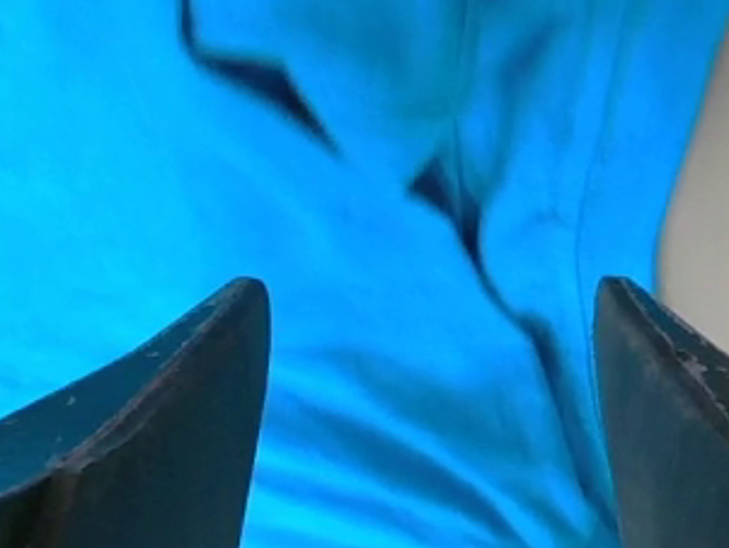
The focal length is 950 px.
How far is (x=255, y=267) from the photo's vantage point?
22.6cm

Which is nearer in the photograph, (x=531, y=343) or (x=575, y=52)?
(x=575, y=52)

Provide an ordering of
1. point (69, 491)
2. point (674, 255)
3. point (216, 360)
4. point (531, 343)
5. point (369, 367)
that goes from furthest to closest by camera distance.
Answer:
point (369, 367)
point (531, 343)
point (674, 255)
point (216, 360)
point (69, 491)

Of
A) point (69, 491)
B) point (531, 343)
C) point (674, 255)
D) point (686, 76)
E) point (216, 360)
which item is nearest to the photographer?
point (69, 491)

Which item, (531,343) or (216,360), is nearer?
(216,360)

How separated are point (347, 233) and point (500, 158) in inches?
1.63

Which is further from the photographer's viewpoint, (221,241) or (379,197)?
(221,241)

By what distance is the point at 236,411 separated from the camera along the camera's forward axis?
12.9 centimetres

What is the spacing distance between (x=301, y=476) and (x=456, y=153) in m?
0.118

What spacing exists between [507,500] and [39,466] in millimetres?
173

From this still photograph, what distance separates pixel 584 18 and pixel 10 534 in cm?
12.8

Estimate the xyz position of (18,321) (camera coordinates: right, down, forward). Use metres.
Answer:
(-0.092, 0.012, 0.267)

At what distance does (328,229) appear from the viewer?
0.210 metres

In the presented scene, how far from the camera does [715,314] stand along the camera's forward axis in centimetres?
19.3

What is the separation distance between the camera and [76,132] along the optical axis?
0.217m

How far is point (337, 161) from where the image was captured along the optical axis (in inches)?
7.65

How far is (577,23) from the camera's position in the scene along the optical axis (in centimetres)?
16.1

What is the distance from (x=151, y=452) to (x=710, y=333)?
0.140 metres

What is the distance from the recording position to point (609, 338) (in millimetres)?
139

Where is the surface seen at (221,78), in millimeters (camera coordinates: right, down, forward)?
(-29, -40, 192)

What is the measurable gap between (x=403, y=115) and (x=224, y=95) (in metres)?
0.039

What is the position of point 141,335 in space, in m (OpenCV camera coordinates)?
(-0.057, 0.015, 0.256)

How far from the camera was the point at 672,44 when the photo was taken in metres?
0.158
